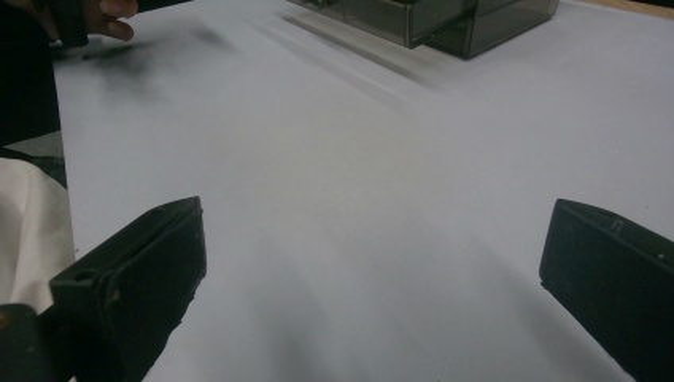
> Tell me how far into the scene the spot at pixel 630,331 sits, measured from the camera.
66 mm
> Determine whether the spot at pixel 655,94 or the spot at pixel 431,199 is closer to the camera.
The spot at pixel 431,199
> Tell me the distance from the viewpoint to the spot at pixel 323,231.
181 mm
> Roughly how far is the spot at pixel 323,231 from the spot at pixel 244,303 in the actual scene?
52 mm
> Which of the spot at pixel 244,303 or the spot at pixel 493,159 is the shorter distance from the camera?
The spot at pixel 244,303
